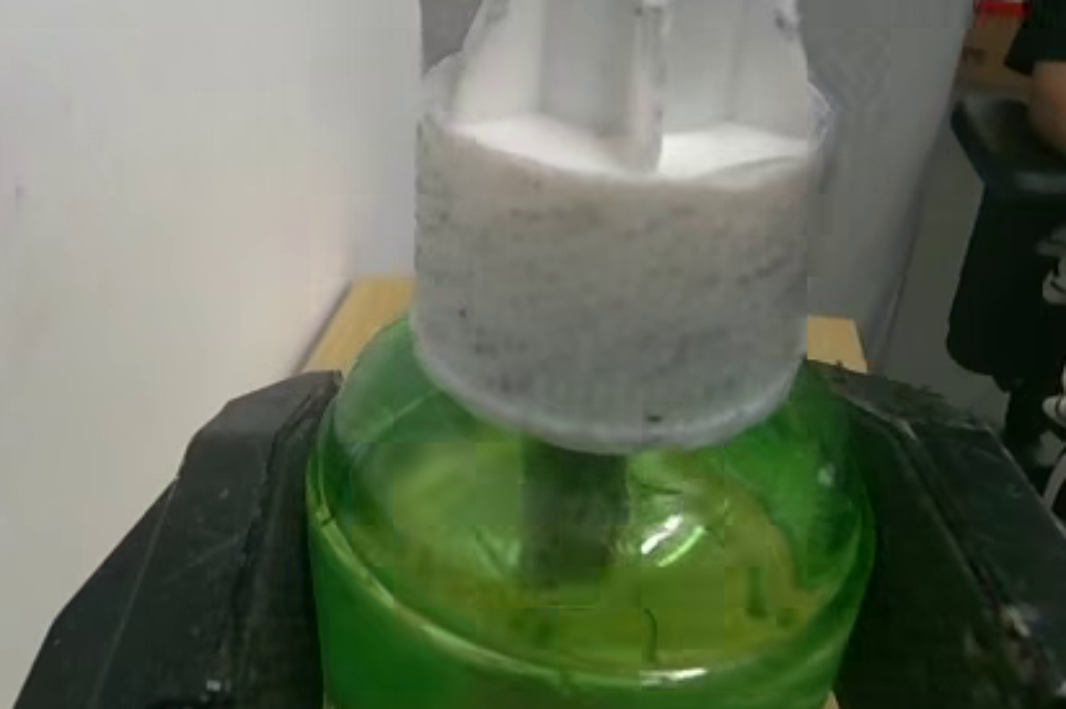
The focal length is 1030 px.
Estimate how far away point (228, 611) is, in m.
0.06
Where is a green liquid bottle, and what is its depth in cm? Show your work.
Position in the image: (583, 653)
Edges: (316, 587), (841, 648)
Size in the image = √((841 - 316)² + (648 - 587)²) = 529 px
Actual size ≈ 3.6 cm
Depth = focal length · actual size / size in the image = 1030 · 3.6 / 529 = 7.0 cm
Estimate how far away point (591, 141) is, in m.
0.06
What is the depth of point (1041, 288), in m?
0.91
